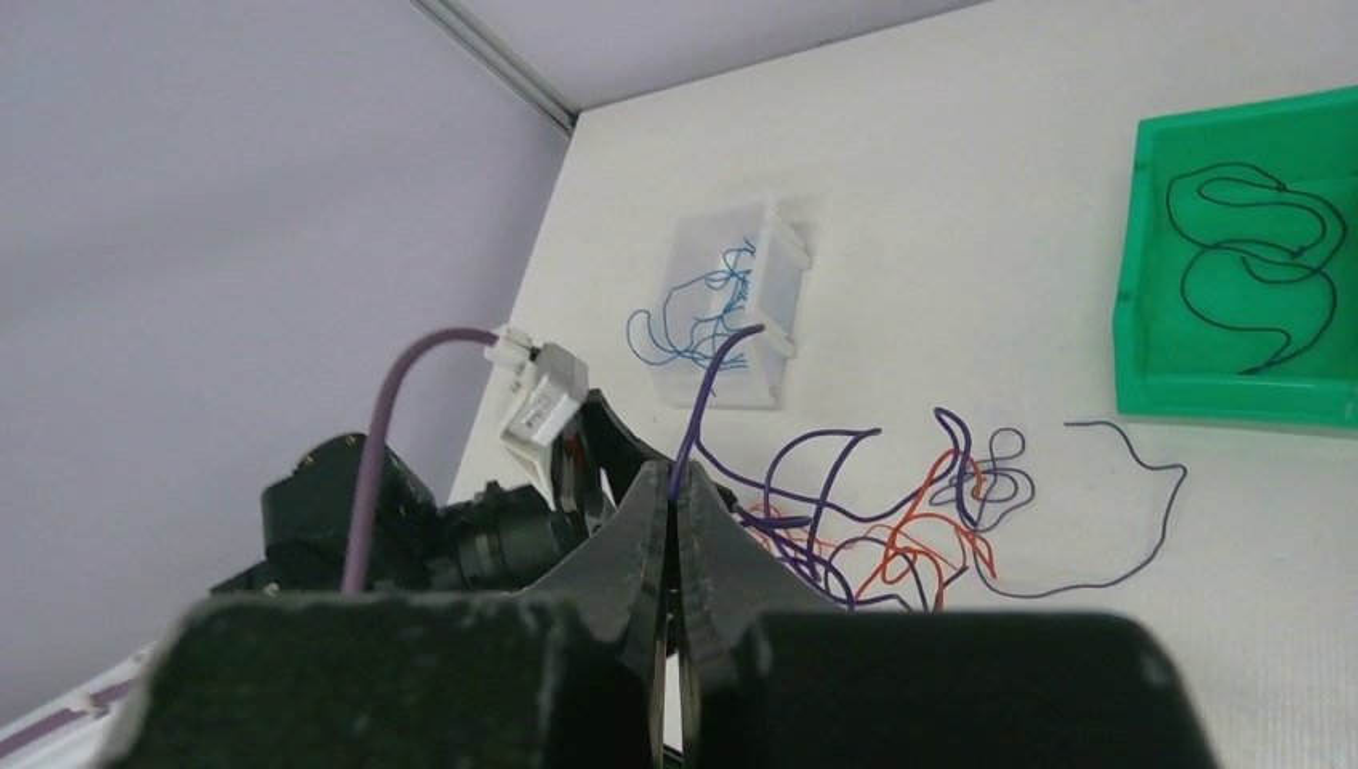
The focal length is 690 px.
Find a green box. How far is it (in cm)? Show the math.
Position in the image: (1237, 284)
Edges: (1235, 108), (1235, 418)
Size in the image = 418 − 108 = 310 px
Actual size ≈ 18.2 cm
Distance = focal length × actual size ÷ size in the image = 690 × 18.2 ÷ 310 = 40.5 cm
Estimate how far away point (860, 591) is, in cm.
51.4
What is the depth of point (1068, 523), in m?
0.45
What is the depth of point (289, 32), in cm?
73.0
